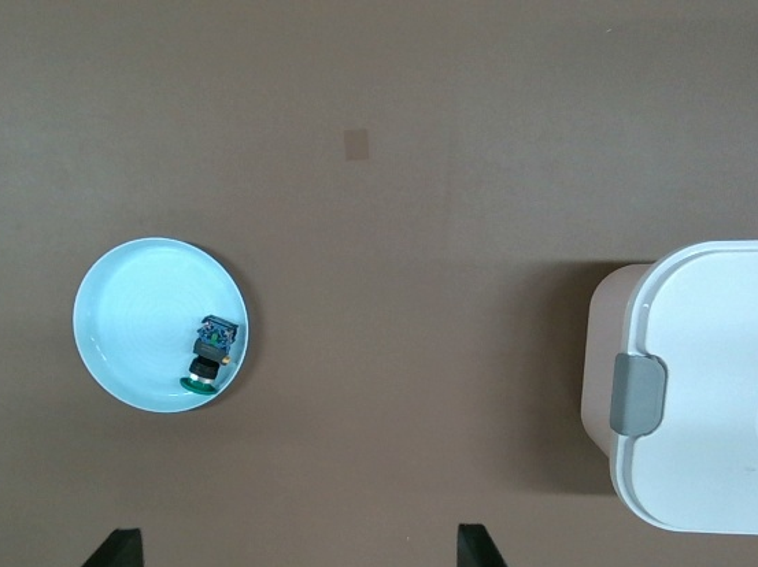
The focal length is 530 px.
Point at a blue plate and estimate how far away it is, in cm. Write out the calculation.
Position in the image: (122, 321)
Edges: (73, 325), (248, 325)
Span in the image = 248 - 73 = 175 px
True span: about 18.4 cm
Distance from the camera = focal length * true span / span in the image = 530 * 18.4 / 175 = 55.7 cm
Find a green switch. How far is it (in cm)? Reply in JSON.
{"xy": [210, 355], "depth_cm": 54.2}
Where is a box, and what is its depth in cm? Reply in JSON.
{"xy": [703, 397], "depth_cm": 40.8}
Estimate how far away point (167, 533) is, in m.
0.612
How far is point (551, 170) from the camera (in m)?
0.532
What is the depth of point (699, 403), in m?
0.408
